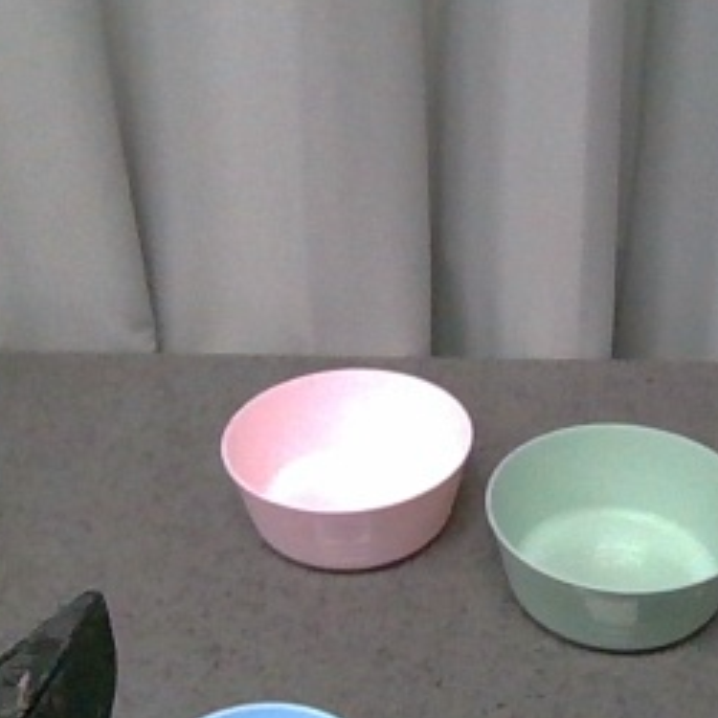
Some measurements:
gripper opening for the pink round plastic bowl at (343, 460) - 11.2 cm
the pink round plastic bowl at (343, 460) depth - 60.2 cm
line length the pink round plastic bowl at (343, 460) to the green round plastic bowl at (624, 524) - 15.2 cm
